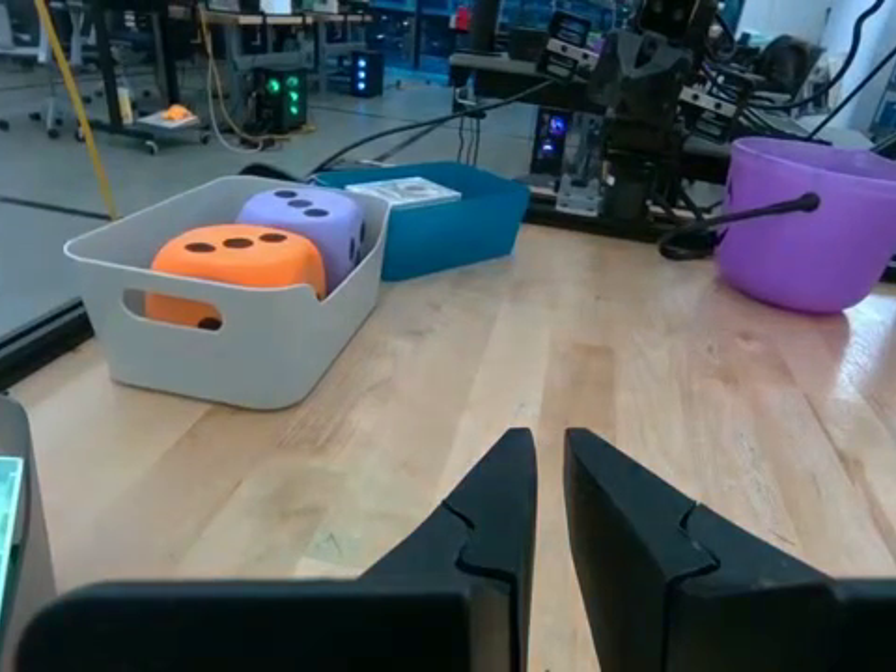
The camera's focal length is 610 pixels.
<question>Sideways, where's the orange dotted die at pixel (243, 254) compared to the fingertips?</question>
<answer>left 14.7 centimeters</answer>
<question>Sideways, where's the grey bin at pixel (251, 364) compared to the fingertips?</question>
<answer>left 14.0 centimeters</answer>
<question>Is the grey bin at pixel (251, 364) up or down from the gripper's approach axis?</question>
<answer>down</answer>
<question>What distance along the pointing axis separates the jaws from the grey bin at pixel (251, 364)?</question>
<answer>20.9 centimeters</answer>
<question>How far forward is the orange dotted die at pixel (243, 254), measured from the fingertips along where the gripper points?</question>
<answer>23.7 centimeters</answer>
